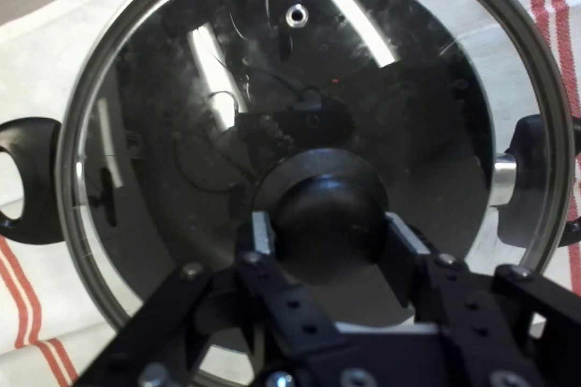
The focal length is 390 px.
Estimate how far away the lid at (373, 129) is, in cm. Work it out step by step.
Real size ≈ 24.9 cm
Edges: (58, 173), (564, 103)
Size in the image = √((564 - 58)² + (173 - 103)²) = 511 px
Depth = focal length · real size / size in the image = 390 · 24.9 / 511 = 19.0 cm
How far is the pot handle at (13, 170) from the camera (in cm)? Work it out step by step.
Real size ≈ 7.4 cm
Edges: (12, 121), (15, 241)
Size in the image = √((15 - 12)² + (241 - 121)²) = 120 px
Depth = focal length · real size / size in the image = 390 · 7.4 / 120 = 24.1 cm
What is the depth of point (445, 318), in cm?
9.5
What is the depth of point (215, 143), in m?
0.197
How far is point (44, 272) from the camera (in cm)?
37.0
